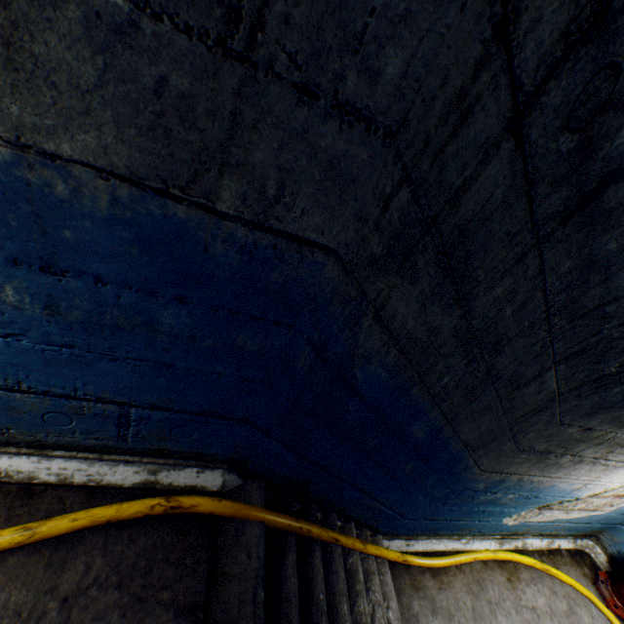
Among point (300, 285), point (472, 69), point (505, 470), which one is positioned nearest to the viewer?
point (472, 69)

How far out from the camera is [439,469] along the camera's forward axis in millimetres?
2125

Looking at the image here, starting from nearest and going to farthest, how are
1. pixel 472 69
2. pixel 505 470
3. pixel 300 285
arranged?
pixel 472 69
pixel 300 285
pixel 505 470

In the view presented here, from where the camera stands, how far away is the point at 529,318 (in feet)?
4.00

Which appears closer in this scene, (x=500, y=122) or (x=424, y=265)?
(x=500, y=122)

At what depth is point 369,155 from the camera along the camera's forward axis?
78cm

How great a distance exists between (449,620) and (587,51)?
411 cm

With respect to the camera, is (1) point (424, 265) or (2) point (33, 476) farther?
(2) point (33, 476)

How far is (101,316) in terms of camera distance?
102cm

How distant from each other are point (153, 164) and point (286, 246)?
38 cm

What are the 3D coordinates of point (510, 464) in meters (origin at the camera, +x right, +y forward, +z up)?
(1.40, 2.20, -1.08)

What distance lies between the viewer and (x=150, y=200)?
798 millimetres

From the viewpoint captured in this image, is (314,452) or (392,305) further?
(314,452)

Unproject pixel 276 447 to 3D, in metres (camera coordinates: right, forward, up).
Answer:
(-0.19, 1.69, -0.73)

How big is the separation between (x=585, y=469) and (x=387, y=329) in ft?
8.18

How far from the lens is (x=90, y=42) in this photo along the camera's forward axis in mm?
600

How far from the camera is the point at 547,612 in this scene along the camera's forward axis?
3.28 meters

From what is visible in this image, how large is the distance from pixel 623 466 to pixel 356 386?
8.69 ft

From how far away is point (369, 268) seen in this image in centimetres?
100

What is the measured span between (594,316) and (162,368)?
166cm

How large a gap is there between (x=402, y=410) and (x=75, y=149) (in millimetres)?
1589

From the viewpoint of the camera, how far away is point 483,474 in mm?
2268

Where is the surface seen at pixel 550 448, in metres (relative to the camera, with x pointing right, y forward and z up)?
(1.59, 2.08, -0.91)
